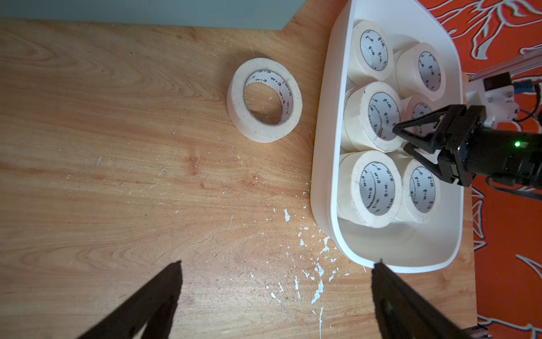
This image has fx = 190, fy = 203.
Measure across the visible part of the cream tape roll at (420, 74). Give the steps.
Physical size: about 9.9 cm
Opposite edges: (413, 46), (425, 96)
Apparent size = sqrt((425 - 413)^2 + (96 - 46)^2) = 51 px
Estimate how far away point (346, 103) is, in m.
0.336
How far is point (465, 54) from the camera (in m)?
0.583
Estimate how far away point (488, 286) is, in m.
0.559
